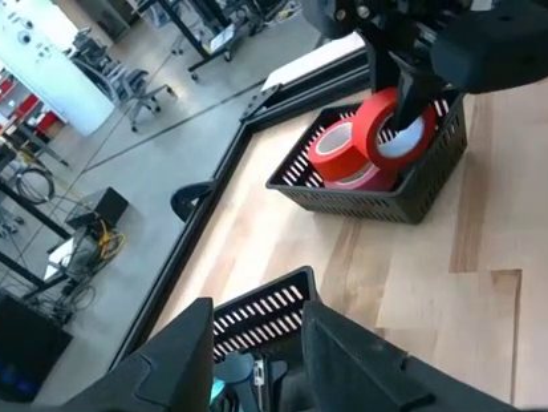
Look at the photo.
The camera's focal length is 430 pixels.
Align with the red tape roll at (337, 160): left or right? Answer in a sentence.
To reach the red tape roll at (337, 160), the hand has to go right.
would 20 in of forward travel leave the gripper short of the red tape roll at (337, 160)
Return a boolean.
false
